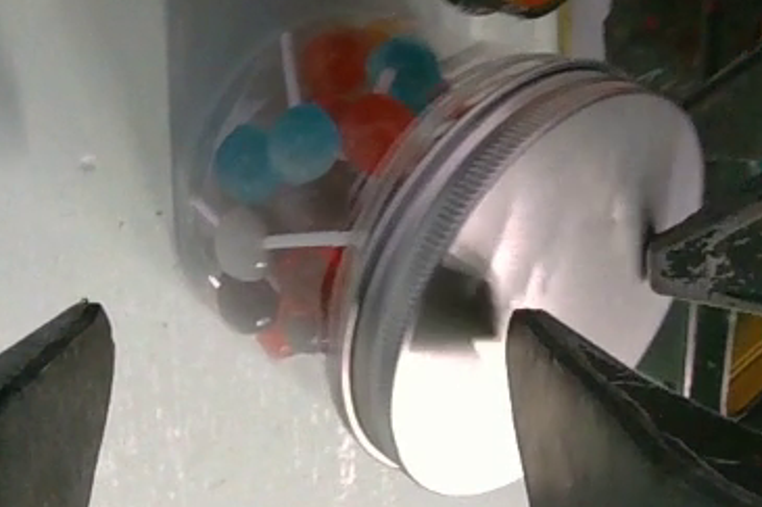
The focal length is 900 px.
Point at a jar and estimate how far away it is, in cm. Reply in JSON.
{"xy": [429, 186], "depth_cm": 13.8}
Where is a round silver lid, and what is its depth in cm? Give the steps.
Location: (520, 197)
Opposite edges: (383, 457), (628, 84)
Size in the image = √((628 − 383)² + (457 − 84)²) = 446 px
Physical size ≈ 7.5 cm
Distance from the camera = focal length × physical size ÷ size in the image = 900 × 7.5 ÷ 446 = 15.1 cm
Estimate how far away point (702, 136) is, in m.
0.201
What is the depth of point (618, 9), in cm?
22.3
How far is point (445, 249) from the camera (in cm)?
13.7
